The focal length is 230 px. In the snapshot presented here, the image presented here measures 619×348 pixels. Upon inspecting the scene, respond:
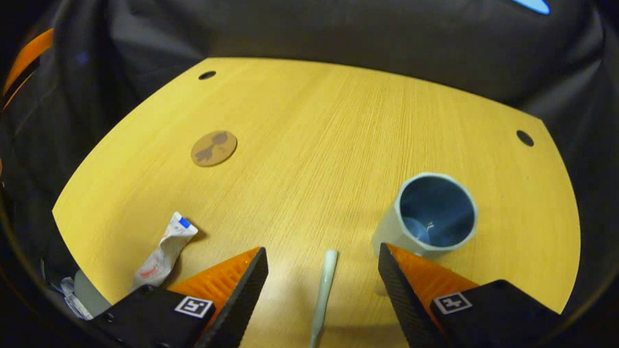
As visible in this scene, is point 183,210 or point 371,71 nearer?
point 183,210

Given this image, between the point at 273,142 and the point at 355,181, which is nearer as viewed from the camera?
the point at 355,181

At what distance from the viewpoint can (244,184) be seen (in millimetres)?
310

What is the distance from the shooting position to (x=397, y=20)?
1.210 feet

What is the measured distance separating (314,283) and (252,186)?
0.171m

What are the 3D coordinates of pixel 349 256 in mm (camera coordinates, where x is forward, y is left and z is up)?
(239, -45, -110)

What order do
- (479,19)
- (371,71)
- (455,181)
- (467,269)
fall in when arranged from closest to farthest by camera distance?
(455,181), (467,269), (479,19), (371,71)

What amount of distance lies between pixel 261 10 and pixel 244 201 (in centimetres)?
55.4

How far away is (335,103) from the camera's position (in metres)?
0.424

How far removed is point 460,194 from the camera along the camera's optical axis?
0.556 feet

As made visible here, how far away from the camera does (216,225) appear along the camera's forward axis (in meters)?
0.270

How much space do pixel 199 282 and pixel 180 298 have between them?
0.024 m

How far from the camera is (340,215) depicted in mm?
274

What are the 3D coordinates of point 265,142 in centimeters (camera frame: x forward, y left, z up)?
(36.3, 7.4, 6.0)

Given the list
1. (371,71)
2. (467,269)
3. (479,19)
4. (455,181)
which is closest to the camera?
(455,181)

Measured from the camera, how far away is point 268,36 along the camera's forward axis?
50.8 centimetres

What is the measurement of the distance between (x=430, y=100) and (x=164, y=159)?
1.903 feet

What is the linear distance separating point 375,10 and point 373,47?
0.378ft

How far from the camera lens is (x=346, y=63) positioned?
527 mm

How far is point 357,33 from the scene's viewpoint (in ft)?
1.432

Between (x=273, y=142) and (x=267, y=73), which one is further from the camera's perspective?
(x=267, y=73)

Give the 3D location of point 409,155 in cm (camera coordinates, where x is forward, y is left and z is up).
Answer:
(32.9, -16.1, 3.3)

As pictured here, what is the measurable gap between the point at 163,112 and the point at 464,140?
0.691 meters
